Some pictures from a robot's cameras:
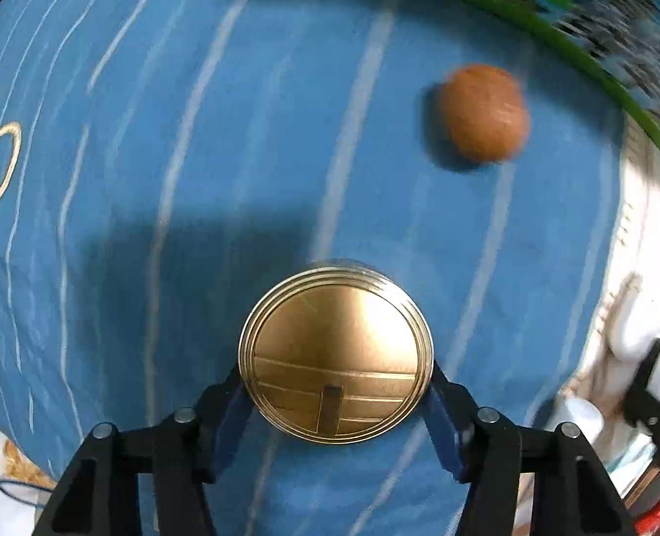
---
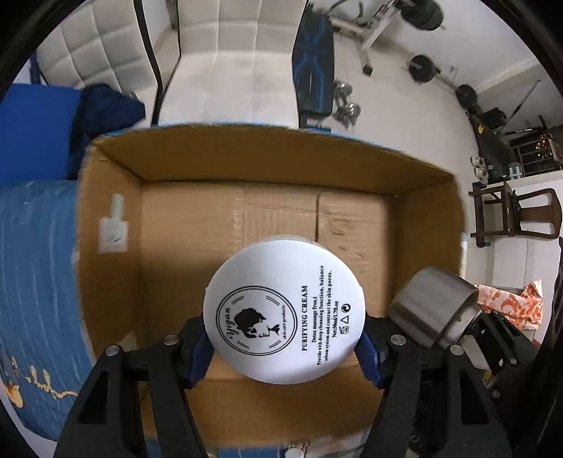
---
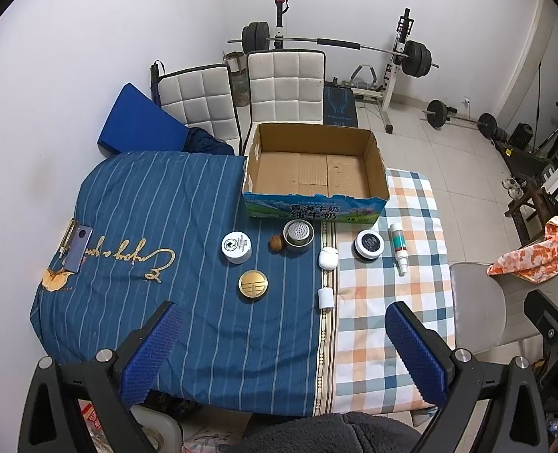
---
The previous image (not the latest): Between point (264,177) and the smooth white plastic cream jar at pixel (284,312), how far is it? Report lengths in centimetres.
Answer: Somewhere around 15.7 cm.
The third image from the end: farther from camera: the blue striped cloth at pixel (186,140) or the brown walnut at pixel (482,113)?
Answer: The blue striped cloth, I'd say.
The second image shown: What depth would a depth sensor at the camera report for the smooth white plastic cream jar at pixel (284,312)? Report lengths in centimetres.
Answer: The depth is 8.0 cm.
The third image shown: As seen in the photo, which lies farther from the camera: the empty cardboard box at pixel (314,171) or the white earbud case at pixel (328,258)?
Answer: The empty cardboard box is further.
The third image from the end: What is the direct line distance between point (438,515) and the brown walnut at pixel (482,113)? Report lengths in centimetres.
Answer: It's about 23.5 cm.
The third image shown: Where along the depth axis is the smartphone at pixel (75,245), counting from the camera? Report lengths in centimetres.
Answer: Looks like 57.7 cm.
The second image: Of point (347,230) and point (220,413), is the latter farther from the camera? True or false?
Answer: False.
